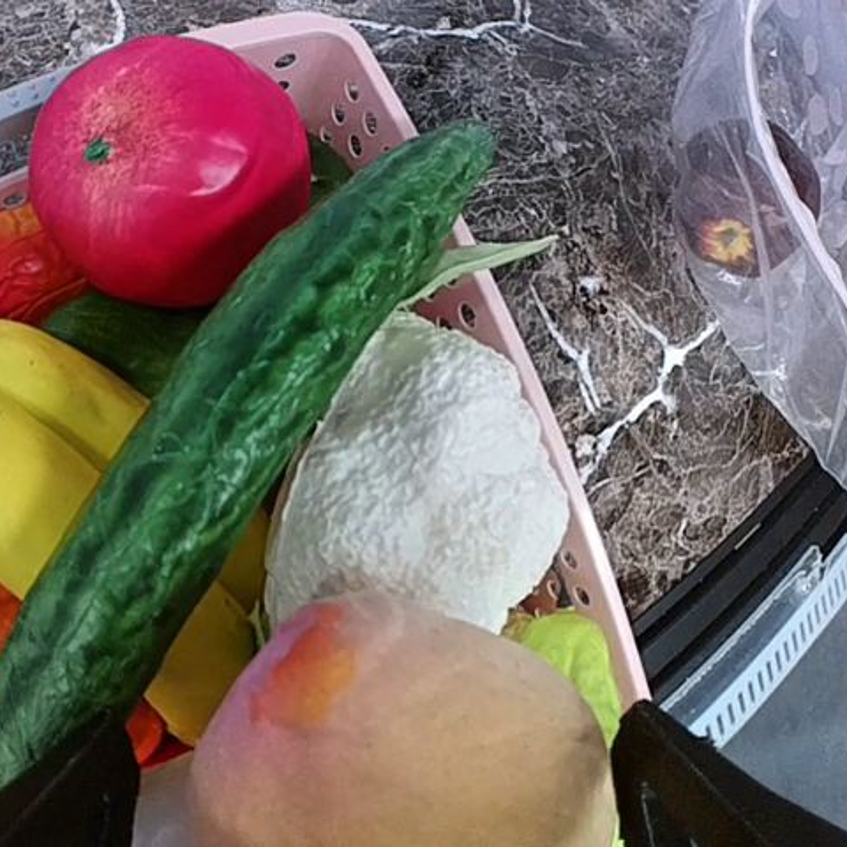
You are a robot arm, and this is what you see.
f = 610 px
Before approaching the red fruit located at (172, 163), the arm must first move 1.8 inches left and 3.6 inches up.
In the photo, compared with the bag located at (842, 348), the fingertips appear lower.
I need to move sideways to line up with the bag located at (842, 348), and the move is 5.0 inches right.
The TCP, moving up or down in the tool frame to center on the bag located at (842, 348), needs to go 2.1 inches up.
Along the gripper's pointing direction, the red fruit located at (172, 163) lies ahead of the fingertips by 2.9 inches.
